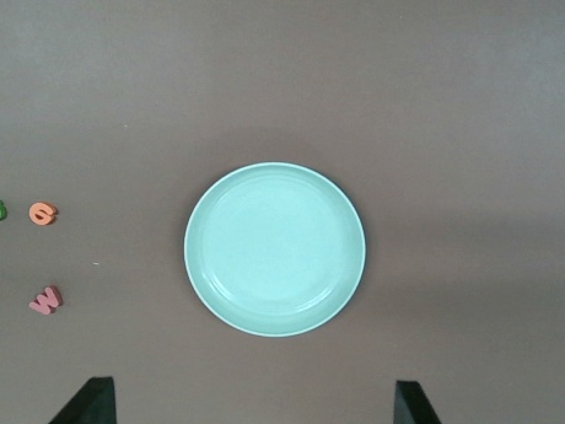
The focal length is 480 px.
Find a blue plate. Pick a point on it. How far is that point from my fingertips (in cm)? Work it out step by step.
Where the fingertips would meet: pixel (259, 391), depth ≈ 16.4 cm
Blue plate: pixel (275, 247), depth ≈ 54.0 cm
Ahead = object depth - fingertip depth = 54.0 - 16.4 = 37.6 cm
Right of the fingertips ≈ -0.6 cm
Down from the fingertips ≈ -2.6 cm
Total distance = sqrt(ahead^2 + right^2 + down^2) = sqrt(37.6^2 + (-0.6)^2 + (-2.6)^2) = 37.7 cm
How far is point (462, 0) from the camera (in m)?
0.490
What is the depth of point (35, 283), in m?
0.556
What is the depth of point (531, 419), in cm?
58.7
